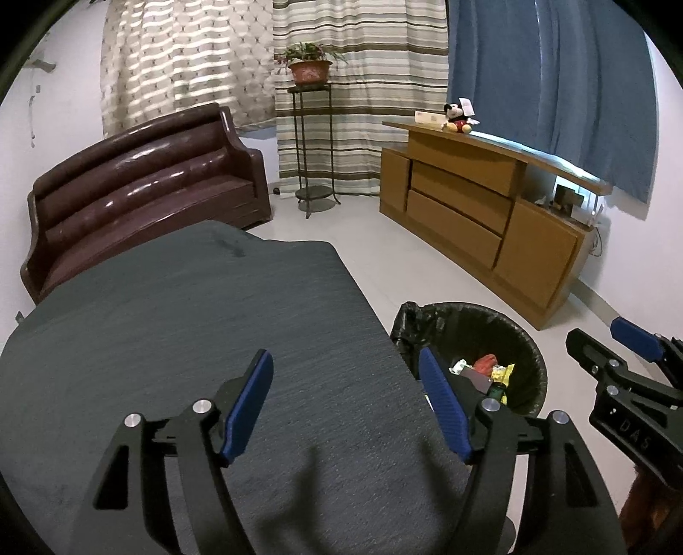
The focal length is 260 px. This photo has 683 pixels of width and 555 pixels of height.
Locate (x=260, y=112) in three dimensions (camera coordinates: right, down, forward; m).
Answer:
(-0.697, -1.423, 1.696)

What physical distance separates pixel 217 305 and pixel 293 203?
1.897 metres

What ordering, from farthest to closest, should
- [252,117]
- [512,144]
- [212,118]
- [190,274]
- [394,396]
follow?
1. [252,117]
2. [212,118]
3. [512,144]
4. [190,274]
5. [394,396]

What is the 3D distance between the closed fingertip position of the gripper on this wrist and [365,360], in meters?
0.085

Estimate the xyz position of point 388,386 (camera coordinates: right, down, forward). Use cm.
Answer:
(3.3, 7.6, 19.0)

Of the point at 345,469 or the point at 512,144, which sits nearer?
the point at 345,469

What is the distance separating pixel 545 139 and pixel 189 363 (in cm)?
164.5

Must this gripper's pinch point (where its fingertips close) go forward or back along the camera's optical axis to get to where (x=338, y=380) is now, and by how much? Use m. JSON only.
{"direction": "forward", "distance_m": 0.065}

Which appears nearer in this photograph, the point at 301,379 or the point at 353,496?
the point at 353,496

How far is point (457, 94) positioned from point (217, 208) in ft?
5.570

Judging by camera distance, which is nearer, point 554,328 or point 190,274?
point 190,274

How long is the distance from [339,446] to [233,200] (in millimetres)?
1654

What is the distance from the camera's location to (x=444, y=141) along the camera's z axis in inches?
40.19

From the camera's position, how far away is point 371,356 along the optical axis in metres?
0.213

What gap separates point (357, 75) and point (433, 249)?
138.9 cm

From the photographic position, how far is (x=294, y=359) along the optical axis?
0.211m

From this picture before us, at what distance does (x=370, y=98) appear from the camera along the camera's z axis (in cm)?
153.8

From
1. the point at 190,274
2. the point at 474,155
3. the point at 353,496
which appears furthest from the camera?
the point at 474,155

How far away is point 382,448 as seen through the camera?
0.151 metres

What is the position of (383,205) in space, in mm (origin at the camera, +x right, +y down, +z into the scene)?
(261, -567, 1754)

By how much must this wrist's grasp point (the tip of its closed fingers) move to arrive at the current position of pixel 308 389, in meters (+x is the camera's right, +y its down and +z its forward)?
(-0.028, 0.044, 0.059)

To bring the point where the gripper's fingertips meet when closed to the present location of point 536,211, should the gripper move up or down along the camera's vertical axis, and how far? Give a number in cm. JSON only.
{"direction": "up", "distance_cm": 32.3}

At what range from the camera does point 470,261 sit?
47.87 inches

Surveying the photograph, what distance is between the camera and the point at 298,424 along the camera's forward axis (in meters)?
0.167

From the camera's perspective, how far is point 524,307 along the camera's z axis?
0.980 metres

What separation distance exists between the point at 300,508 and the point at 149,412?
0.149 meters

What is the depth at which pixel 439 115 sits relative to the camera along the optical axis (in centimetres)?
114.1
